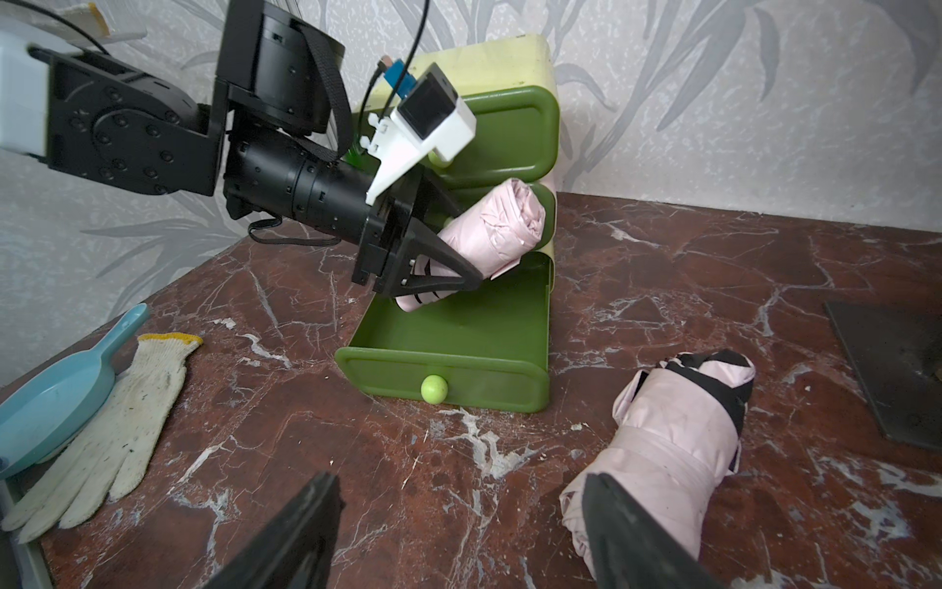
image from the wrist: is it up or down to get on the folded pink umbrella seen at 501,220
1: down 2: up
2: up
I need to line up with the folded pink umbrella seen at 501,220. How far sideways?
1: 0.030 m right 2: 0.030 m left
1: 0.030 m right
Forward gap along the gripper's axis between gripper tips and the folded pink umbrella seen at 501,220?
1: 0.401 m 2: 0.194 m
2: 0.194 m
